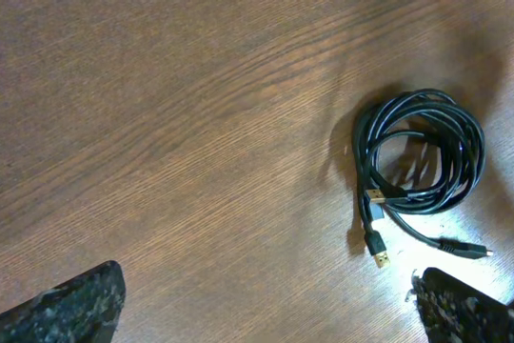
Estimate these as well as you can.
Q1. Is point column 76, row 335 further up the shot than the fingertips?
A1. no

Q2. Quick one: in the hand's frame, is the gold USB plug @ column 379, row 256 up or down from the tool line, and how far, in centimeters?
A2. 12.0 cm down

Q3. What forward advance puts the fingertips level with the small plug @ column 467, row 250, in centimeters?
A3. about 16.6 cm

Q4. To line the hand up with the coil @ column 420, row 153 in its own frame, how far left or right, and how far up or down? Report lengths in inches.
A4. 5.6 in to the right, then 1.9 in down

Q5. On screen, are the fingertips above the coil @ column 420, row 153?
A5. no

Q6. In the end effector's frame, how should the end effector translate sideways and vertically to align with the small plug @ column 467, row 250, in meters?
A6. 0.187 m to the right, then 0.129 m down

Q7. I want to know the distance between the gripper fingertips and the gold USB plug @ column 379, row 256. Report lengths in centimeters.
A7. about 21.1 cm

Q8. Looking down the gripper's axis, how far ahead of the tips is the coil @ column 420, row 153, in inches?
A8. about 8.4 in

